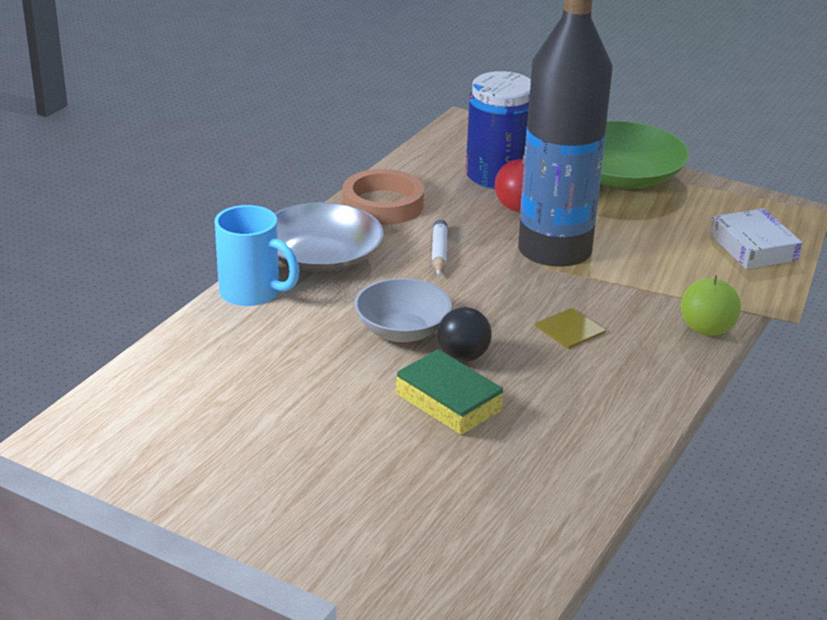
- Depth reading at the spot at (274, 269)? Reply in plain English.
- Its depth is about 1.53 metres.
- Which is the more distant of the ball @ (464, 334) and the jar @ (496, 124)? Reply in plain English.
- Farther: the jar
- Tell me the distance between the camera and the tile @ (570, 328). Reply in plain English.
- I'd say 1.51 metres.
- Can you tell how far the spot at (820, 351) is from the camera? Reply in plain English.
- Its depth is about 2.78 metres.
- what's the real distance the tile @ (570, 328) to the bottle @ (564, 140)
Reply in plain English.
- Roughly 0.21 metres in a straight line.
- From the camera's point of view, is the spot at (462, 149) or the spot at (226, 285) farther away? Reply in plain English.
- My answer is the spot at (462, 149).
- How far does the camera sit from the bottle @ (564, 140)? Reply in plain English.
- The bottle @ (564, 140) sits about 1.53 metres away.
